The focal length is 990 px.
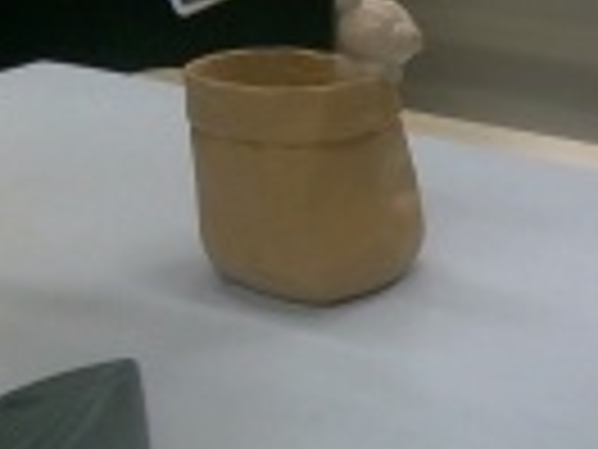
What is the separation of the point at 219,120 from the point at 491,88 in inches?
56.22

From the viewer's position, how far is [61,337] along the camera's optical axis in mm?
363

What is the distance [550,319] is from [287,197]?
10.1cm

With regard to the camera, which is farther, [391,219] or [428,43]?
[428,43]

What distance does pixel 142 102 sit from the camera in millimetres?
637

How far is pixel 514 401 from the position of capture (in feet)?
0.96

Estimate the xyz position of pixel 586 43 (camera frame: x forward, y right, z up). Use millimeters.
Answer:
(1584, 468, 299)

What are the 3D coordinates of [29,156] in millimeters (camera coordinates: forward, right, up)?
(557, -131, 33)

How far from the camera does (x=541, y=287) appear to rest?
0.36 meters

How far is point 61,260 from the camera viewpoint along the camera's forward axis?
1.392ft

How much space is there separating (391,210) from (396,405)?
8.9 cm

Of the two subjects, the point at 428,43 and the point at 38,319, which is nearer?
the point at 38,319

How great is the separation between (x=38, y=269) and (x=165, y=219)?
0.199 ft

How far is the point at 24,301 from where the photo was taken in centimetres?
39.1

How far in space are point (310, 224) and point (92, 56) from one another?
1047 millimetres

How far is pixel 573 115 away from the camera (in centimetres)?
164.4

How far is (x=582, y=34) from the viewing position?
1.58 meters

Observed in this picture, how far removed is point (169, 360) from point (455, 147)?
0.24 m

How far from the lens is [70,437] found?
0.262 feet

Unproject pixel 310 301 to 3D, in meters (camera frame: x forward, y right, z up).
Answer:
(0.366, 0.006, -0.028)
